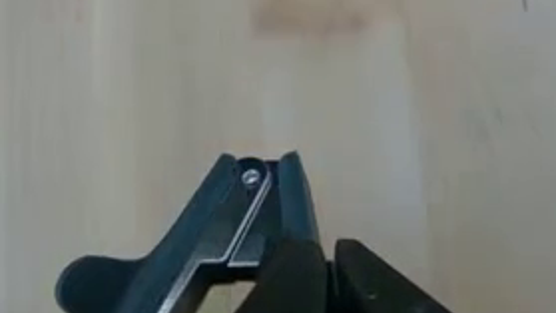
<question>Is the distance from the camera to the stapler remover at x=194, y=258 greater than the distance to pixel x=319, y=24?</question>
<answer>no</answer>
<question>Estimate how far from the lens pixel x=515, y=310 is. Measure in cm. Digits only.</question>
<answer>17.5</answer>
<question>Camera distance of pixel x=533, y=52? Measure in cm. Digits only.</question>
<answer>18.7</answer>
<question>what is distance of pixel x=355, y=234 to the camera
Measure in cm. Digits only.</question>
<answer>18.4</answer>
<question>I'd like to know the distance between pixel x=48, y=148 and pixel x=451, y=226. Measure in cm. Digits only.</question>
<answer>12.4</answer>
<question>How far do you reckon pixel x=515, y=310 is from the stapler remover at x=194, y=258? Measure in cm. Digits only.</question>
<answer>9.4</answer>
<question>What's the spatial distance between pixel x=453, y=230 and pixel x=319, y=24? Measure in cm. Digits only.</question>
<answer>7.2</answer>
<question>For this image, is pixel x=48, y=148 less than 12 centimetres away from the camera?</question>
<answer>no</answer>
